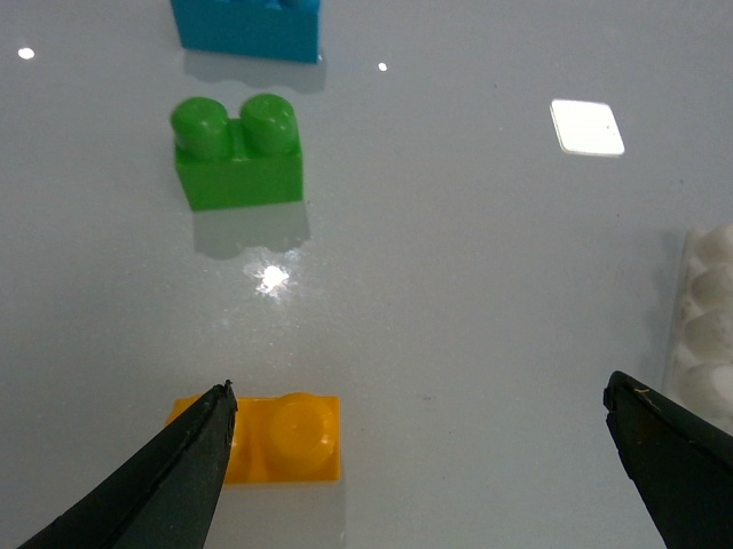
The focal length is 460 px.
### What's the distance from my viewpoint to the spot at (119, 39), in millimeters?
326 mm.

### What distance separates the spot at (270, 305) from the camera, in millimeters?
246 mm.

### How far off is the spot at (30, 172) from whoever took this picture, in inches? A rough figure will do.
10 in.

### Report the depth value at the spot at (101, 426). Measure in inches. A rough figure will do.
8 in.

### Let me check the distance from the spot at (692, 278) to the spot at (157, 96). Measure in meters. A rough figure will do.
0.36 m.

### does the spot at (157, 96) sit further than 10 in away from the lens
Yes.

